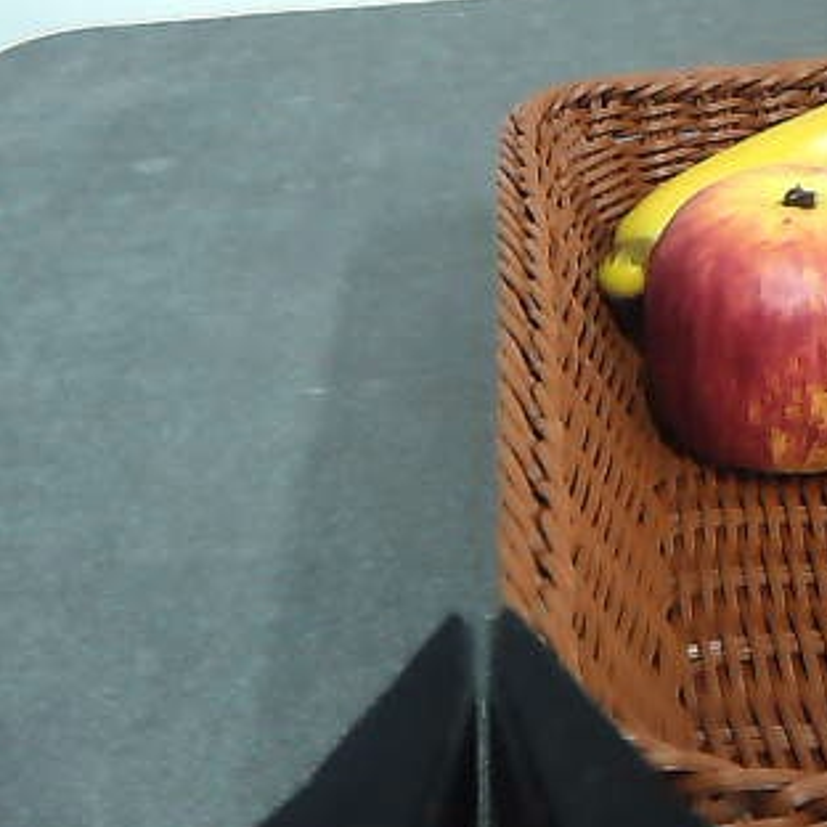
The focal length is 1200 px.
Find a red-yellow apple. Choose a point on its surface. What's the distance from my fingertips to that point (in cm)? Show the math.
Where the fingertips would meet: at (493, 648), depth ≈ 12.3 cm
Red-yellow apple: at (791, 276), depth ≈ 27.0 cm
Ahead = object depth - fingertip depth = 27.0 - 12.3 = 14.7 cm
Right of the fingertips ≈ 6.8 cm
Down from the fingertips ≈ -4.8 cm
Straight-line distance = sqrt(ahead^2 + right^2 + down^2) = sqrt(14.7^2 + 6.8^2 + (-4.8)^2) = 16.9 cm
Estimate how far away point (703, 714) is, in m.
0.249
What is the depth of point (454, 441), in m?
0.344
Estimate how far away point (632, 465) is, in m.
0.289
